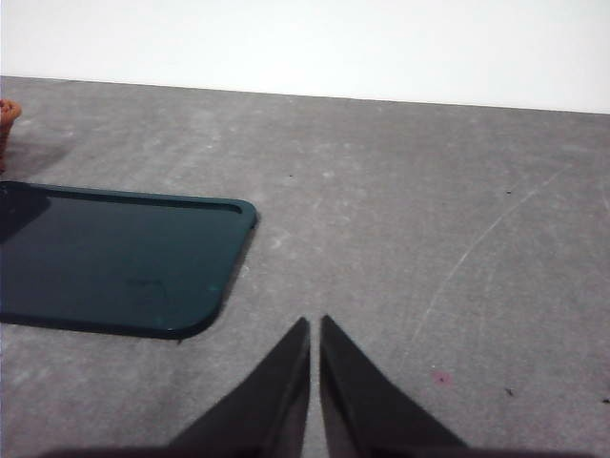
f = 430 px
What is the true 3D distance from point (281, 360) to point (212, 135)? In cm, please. 48.2 centimeters
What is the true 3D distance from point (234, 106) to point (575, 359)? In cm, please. 53.1 centimeters
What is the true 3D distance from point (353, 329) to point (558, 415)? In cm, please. 11.9 centimeters
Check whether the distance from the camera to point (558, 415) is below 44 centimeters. Yep
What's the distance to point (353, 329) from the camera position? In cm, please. 27.6 centimeters
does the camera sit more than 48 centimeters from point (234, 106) Yep
